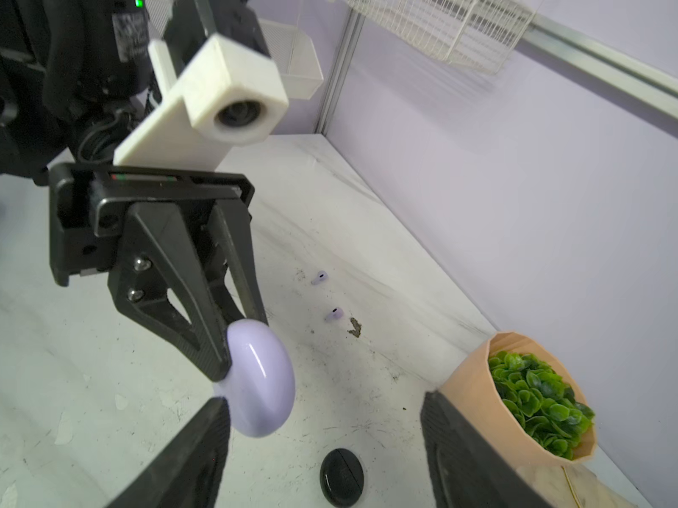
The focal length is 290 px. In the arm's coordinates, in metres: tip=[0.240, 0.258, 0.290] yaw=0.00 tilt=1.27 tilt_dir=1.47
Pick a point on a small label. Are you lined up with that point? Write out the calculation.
Small label: at (131, 35)
Going straight down, the gripper lands at: (233, 506)
Error right in the picture ≈ -0.120 m
Error up in the picture ≈ 0.159 m
Picture right, in the arm's axes = (cos(yaw), sin(yaw)) = (cos(0.00), sin(0.00)) = (1.000, 0.000)
Picture up, in the arm's axes = (-sin(yaw), cos(yaw)) = (0.000, 1.000)
Move = error right * picture right + error up * picture up = -0.120 * (1.000, 0.000) + 0.159 * (0.000, 1.000) = (-0.120, 0.159) m
New position = tip + move = (0.240, 0.258) + (-0.120, 0.159) = (0.120, 0.417) m
Length of the move = sqrt((-0.120)^2 + 0.159^2) = 0.199 m
Lined up (within 0.02 m)? 0.199 >= 0.02, so no
